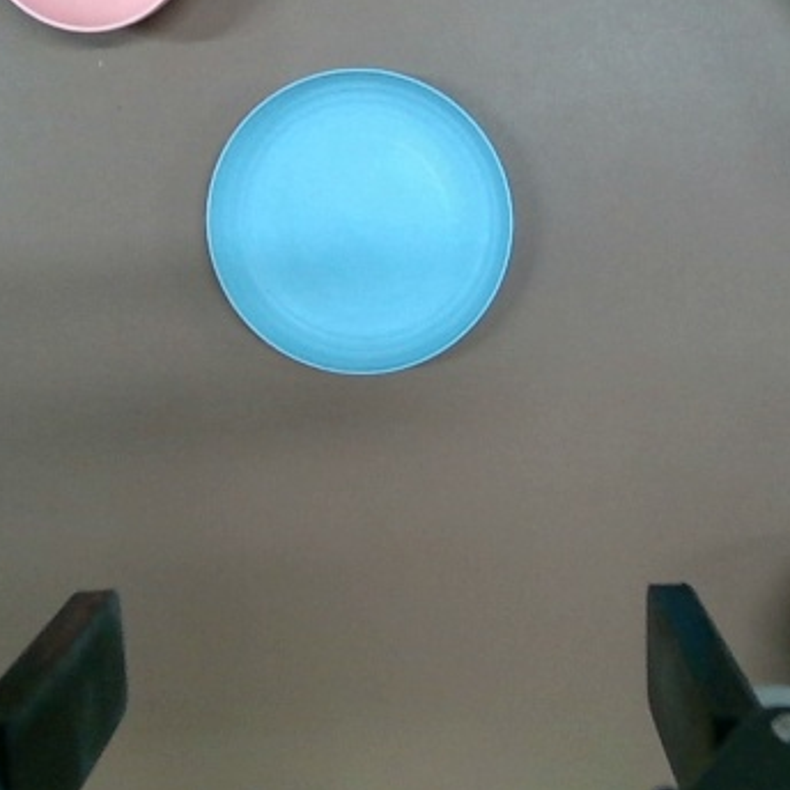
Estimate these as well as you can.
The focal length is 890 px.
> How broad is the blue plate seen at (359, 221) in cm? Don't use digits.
twenty centimetres
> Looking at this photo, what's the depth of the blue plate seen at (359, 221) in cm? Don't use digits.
sixty centimetres
